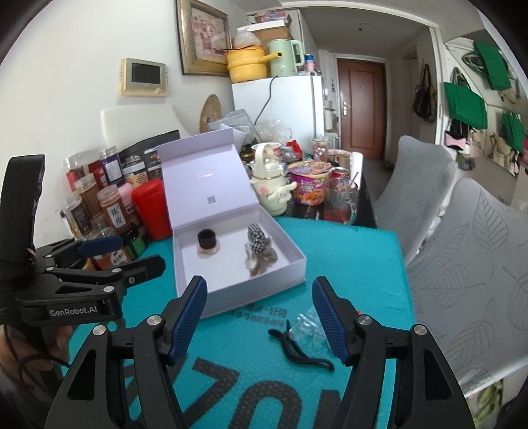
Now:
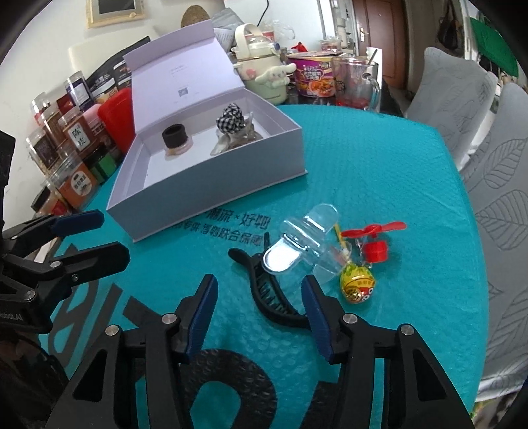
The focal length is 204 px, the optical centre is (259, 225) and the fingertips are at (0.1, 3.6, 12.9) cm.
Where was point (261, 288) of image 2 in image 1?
[289, 347]
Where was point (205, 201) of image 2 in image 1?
[246, 299]
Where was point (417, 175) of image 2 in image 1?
[377, 275]
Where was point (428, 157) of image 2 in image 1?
[386, 260]
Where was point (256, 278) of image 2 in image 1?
[285, 343]
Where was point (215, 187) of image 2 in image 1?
[253, 292]
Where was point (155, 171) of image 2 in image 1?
[192, 265]
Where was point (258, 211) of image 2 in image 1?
[279, 305]
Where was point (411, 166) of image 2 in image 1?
[373, 269]
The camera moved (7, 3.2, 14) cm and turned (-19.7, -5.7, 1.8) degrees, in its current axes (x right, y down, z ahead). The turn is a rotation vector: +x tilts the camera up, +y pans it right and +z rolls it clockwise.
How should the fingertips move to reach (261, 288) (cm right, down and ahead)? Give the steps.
Same point in image 1: (289, 347)
Lens distortion: too large to triangulate
Depth ≈ 14.6 cm
Right of the camera ≈ 0.2 cm
Down from the camera ≈ 4.7 cm
From the fingertips = (right, down, depth) - fingertips = (0.2, 4.7, 14.6) - (0.1, 3.6, 12.9) = (0.1, 1.1, 1.7) cm
Between the fingers? maybe
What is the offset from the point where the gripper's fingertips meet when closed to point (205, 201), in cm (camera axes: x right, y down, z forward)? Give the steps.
Same point in image 1: (246, 299)
Lens distortion: small
Corrected for the turn = (246, 299) rotated by (19.7, 5.7, -1.8) degrees = (268, 226)
Parallax in x = 268 - 205 = 63 px
Pixels from centre = 268 - 259 = 9 px
Depth = (focal length × move right - pixels from centre × move ahead) / parallax = (204 × 7 - 9 × 14) / 63 = (1428 - 126) / 63 = 1302 / 63 = 20.7 cm
Right of the camera ≈ -5.6 cm
Down from the camera ≈ -2.5 cm
From the fingertips = (right, down, depth) - fingertips = (-5.6, -2.5, 20.7) - (0.1, 3.6, 12.9) = (-5.7, -6.1, 7.8) cm
Between the fingers? no
